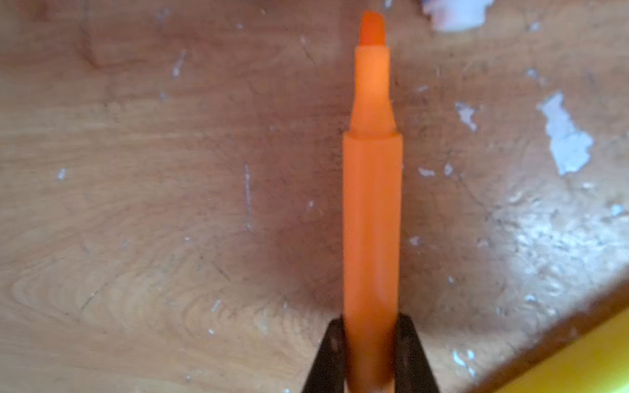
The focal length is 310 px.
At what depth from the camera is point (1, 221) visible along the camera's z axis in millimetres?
152

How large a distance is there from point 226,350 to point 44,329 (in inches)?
3.58

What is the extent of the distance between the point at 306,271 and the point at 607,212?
0.090 metres

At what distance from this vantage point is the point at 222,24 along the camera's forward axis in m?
0.090

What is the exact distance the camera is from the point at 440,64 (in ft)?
0.242

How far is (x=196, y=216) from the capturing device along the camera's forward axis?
0.387ft

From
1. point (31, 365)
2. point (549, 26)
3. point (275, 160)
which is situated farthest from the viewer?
point (31, 365)

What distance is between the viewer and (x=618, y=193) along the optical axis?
7.0cm

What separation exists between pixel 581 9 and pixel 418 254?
73 mm

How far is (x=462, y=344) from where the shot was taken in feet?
0.329

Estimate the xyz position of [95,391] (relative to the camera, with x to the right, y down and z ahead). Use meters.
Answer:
(-0.098, 0.082, 0.174)

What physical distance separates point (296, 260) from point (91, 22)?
0.313 feet

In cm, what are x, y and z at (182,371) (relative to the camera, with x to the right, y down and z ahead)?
(-5.3, 6.7, 15.0)

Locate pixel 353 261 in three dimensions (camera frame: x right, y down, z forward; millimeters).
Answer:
(11, 15, 82)

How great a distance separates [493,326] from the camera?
9.4 cm

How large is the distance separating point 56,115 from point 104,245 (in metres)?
0.047

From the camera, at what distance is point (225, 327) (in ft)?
0.435

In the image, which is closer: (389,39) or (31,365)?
(389,39)

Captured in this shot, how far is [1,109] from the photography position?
0.130m

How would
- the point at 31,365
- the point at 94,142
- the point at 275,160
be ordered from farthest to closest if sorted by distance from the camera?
the point at 31,365
the point at 94,142
the point at 275,160

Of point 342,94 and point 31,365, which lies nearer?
point 342,94

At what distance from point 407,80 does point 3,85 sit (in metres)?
0.141

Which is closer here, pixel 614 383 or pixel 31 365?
pixel 614 383
